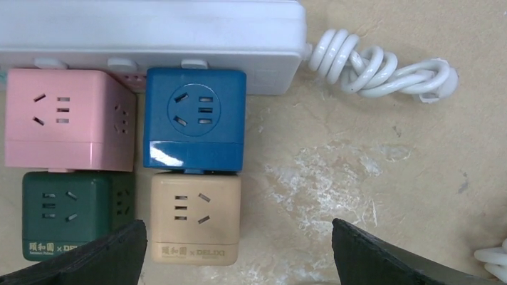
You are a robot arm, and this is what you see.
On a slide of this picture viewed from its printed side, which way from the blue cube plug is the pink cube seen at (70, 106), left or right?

left

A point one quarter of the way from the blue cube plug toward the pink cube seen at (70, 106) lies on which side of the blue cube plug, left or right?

left

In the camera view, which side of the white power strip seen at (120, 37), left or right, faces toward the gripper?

right

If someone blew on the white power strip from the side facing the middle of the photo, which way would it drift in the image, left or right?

left

